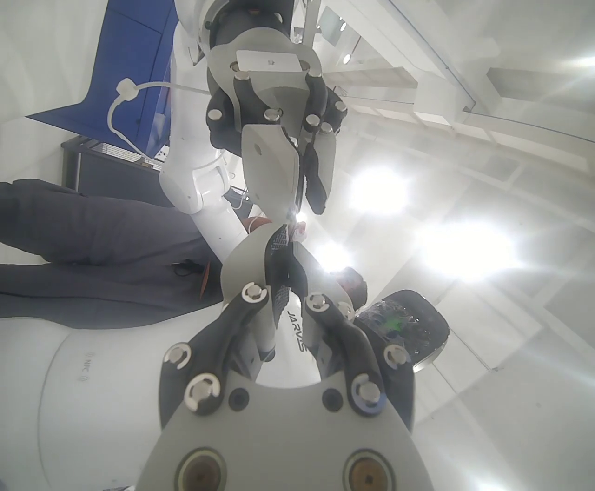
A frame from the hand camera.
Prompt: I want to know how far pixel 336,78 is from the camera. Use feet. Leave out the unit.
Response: 21.1

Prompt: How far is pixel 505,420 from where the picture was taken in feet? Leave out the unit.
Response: 10.2

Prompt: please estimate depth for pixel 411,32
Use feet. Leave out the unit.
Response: 11.2

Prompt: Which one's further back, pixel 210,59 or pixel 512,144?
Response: pixel 512,144

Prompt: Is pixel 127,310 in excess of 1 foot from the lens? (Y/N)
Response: Y

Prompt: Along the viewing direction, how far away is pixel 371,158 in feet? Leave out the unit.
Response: 19.9

